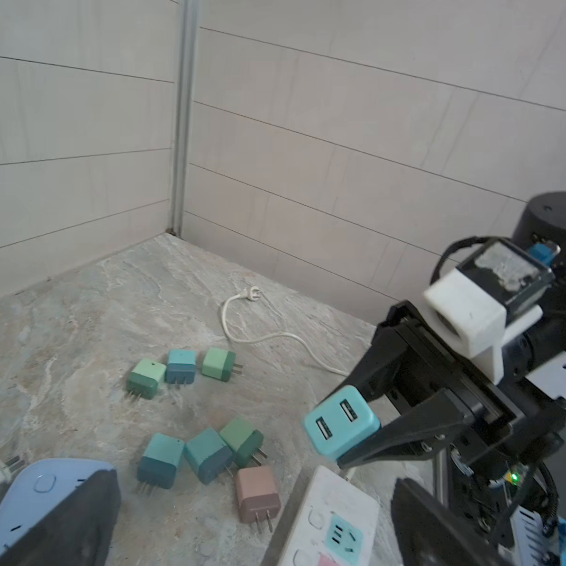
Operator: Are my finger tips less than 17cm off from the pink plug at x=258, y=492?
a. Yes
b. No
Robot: b.
